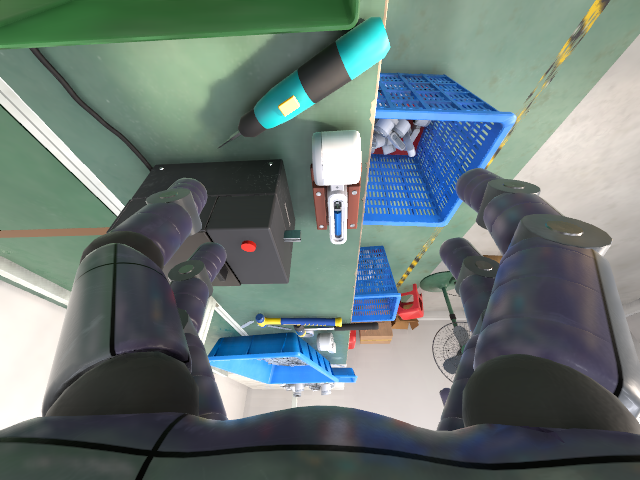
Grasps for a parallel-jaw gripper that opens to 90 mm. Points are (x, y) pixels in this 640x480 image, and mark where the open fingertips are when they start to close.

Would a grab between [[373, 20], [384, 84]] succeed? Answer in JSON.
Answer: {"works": false, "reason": "off_balance"}

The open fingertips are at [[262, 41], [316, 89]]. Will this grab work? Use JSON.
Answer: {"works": false, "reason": "finger_hits_object"}

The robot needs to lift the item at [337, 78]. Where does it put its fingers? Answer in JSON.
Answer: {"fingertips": [[271, 70], [301, 117]]}

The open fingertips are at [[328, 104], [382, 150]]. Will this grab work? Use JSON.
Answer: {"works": false, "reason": "slips"}

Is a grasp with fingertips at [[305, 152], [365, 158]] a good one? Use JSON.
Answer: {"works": true}

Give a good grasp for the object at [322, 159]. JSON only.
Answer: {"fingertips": [[305, 156], [368, 153]]}

